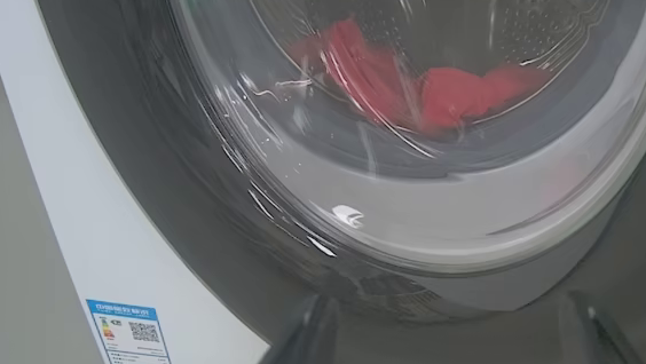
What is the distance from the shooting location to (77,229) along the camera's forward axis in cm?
51.4

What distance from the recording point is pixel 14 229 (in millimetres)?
866

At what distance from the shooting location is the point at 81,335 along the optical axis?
69.8cm

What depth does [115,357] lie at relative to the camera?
0.605 m

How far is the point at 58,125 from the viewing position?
456 mm

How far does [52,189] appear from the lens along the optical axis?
49.3cm

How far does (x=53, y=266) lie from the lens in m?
0.796
